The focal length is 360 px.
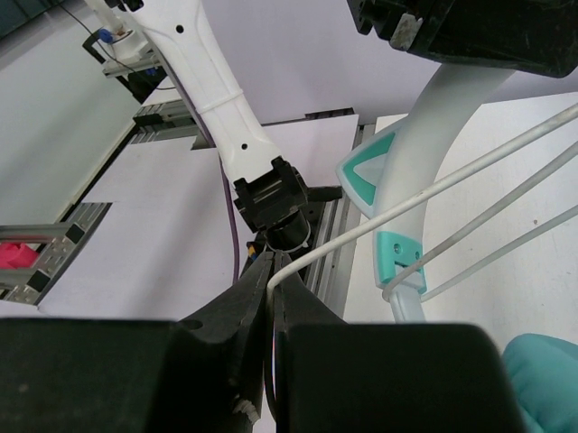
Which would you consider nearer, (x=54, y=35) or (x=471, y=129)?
(x=471, y=129)

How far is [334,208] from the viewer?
0.538 meters

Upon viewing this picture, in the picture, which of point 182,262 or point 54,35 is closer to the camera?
point 182,262

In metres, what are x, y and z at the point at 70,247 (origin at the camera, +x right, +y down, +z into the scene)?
(-0.430, 0.051, 0.689)

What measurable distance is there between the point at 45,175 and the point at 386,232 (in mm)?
2399

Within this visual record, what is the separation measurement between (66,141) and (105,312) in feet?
6.639

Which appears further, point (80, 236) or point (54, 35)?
point (54, 35)

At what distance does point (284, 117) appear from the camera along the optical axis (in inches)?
28.99

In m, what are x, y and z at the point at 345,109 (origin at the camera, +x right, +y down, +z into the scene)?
(0.108, -0.217, 0.683)

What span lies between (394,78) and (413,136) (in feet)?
1.683

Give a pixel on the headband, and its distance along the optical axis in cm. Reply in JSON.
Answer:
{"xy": [424, 125], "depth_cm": 15.6}

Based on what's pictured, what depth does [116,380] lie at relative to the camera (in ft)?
0.096

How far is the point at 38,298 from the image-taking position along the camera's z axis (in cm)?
62.0

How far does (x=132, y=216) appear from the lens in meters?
0.698

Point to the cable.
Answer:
(406,207)

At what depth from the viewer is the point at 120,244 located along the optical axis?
0.650 metres

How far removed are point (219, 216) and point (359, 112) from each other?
331mm

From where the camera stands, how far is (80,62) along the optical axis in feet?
7.166

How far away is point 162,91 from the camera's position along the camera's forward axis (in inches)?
38.87
